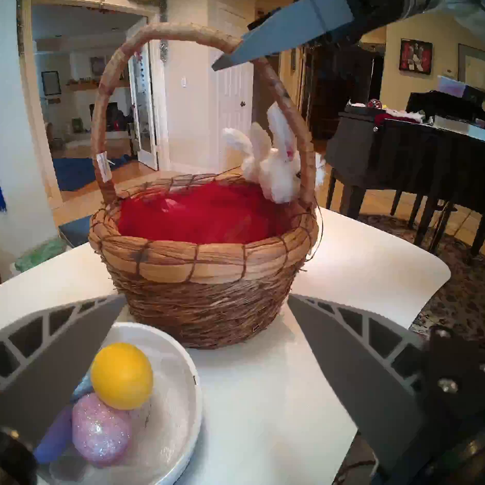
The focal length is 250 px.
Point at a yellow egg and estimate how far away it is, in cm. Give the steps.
Location: (122, 375)
Endpoints: (121, 342), (121, 409)
Size in pixels = 409 - 342 = 67 px
True size: about 4.3 cm
Depth = focal length * true size / size in pixels = 250 * 4.3 / 67 = 16.0 cm
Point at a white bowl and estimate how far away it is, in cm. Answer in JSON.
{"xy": [158, 453], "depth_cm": 15.7}
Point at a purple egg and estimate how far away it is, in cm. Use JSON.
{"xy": [55, 441], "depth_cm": 12.0}
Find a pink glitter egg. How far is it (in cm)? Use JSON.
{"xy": [101, 427], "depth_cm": 13.9}
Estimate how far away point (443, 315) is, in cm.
117.6
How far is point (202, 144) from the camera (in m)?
3.248
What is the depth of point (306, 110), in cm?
453.1
